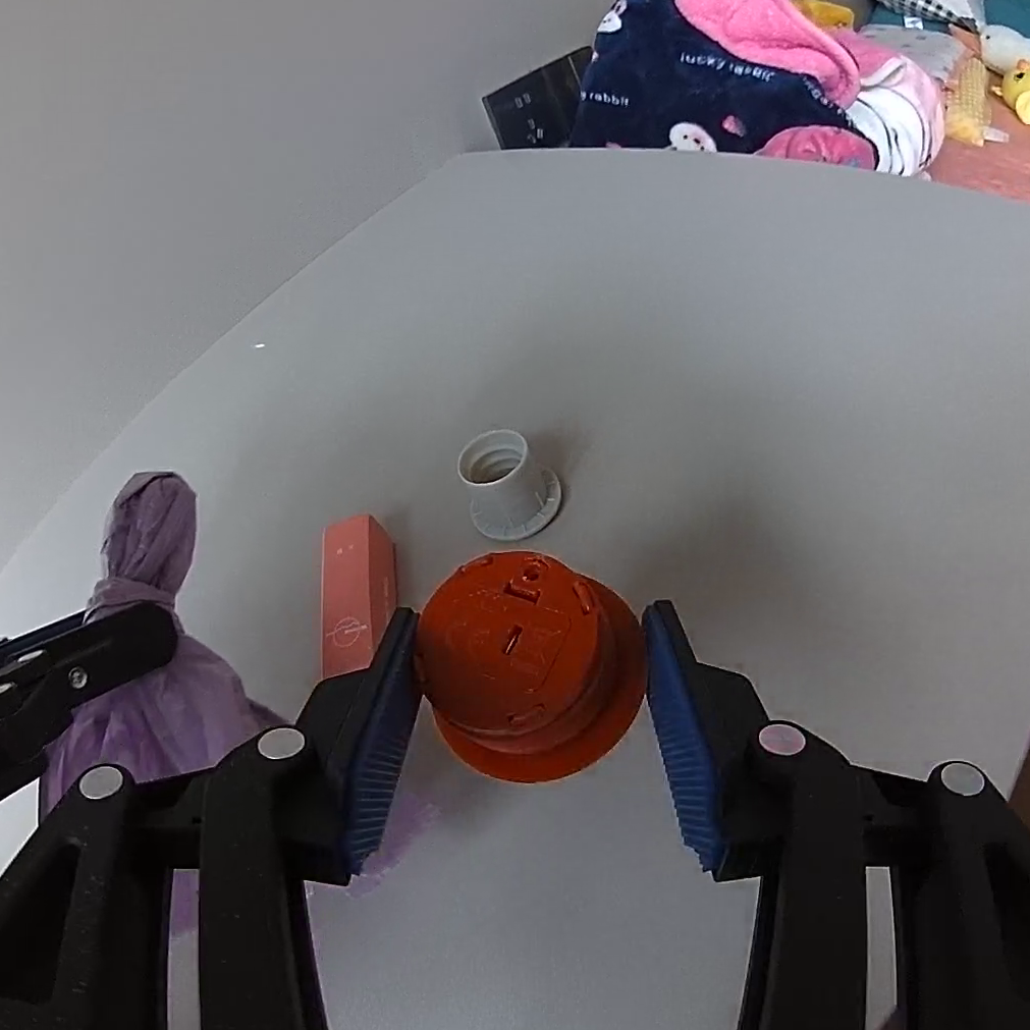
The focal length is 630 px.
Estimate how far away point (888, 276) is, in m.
0.24
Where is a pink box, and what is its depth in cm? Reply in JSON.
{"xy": [358, 591], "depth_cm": 19.2}
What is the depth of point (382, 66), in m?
0.43
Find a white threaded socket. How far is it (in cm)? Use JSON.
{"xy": [506, 484], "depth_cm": 19.4}
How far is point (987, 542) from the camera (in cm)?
15.3
